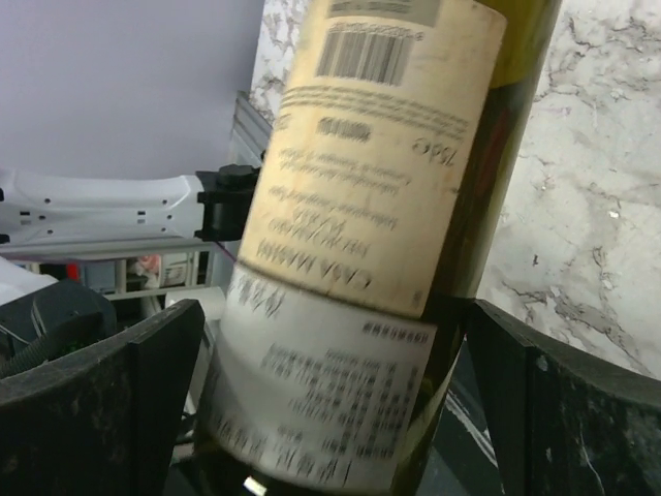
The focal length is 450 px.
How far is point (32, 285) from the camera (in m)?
0.30
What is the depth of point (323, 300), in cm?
10.4
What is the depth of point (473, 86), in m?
0.10
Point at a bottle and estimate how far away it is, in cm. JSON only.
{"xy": [377, 200], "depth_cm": 10.2}
